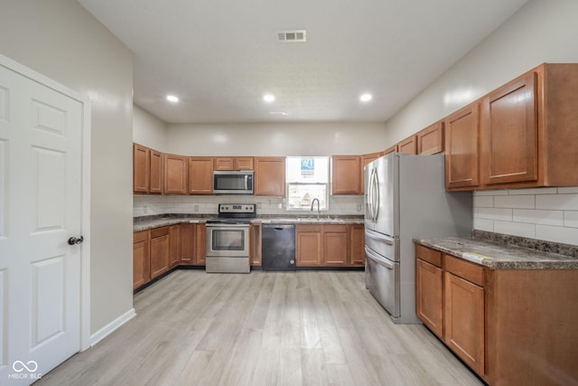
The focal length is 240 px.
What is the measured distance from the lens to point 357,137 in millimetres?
4984

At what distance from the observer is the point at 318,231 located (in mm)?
4426

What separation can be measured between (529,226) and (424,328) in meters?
1.37

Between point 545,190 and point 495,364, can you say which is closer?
point 495,364

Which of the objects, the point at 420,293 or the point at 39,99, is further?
the point at 420,293

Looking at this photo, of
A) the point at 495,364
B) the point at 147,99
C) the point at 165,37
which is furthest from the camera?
the point at 147,99

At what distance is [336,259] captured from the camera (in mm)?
4414

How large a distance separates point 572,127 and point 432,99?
1943mm

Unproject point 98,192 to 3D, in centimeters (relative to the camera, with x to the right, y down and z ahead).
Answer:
(-173, -1, 216)

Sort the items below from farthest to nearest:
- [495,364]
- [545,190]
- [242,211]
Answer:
1. [242,211]
2. [545,190]
3. [495,364]

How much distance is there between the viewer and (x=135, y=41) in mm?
2428

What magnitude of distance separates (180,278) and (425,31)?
4.63m

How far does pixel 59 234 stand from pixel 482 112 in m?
3.55

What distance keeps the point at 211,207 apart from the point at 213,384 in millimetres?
3659

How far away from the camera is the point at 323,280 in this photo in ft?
12.9

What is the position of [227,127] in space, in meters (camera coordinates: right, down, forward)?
(-1.31, -1.37, 5.03)

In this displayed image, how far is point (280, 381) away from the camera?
1709mm

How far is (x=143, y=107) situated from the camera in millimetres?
4160

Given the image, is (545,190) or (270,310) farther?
(270,310)

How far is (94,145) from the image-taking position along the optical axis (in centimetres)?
211

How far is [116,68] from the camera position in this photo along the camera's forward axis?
2383 mm

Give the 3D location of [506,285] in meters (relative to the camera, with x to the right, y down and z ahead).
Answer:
(1.41, 0.60, 1.54)

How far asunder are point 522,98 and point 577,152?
0.47 metres
